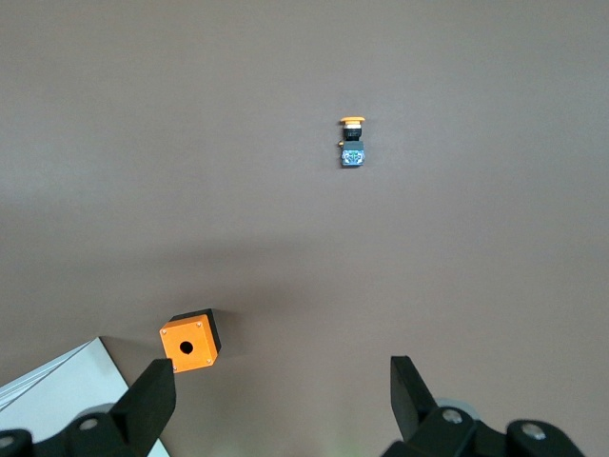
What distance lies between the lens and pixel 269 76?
599mm

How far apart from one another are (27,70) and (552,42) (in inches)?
33.75

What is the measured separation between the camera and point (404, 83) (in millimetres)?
598

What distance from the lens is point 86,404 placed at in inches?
21.90

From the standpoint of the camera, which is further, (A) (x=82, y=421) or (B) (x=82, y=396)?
(B) (x=82, y=396)

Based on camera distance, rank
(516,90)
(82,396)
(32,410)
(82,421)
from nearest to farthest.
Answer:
(82,421) < (32,410) < (82,396) < (516,90)

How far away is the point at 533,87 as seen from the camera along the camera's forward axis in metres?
0.598

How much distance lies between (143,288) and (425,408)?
24.79 inches

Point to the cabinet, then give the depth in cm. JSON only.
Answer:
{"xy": [57, 390], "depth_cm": 52.0}

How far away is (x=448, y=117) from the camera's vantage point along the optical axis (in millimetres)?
606

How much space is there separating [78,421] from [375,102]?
0.592 meters

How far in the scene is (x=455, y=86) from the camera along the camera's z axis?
59.9 centimetres

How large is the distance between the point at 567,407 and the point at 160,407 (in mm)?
805

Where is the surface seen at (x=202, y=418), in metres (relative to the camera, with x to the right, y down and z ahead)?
(-0.195, 0.352, 0.683)

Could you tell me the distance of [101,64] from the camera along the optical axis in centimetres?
59.9

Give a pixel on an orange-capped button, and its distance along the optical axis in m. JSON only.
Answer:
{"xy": [353, 144], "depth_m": 0.585}

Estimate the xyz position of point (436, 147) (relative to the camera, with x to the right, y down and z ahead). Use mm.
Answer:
(216, -138, 612)

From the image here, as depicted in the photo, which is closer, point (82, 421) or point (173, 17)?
point (82, 421)

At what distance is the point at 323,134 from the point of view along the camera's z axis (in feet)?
2.004
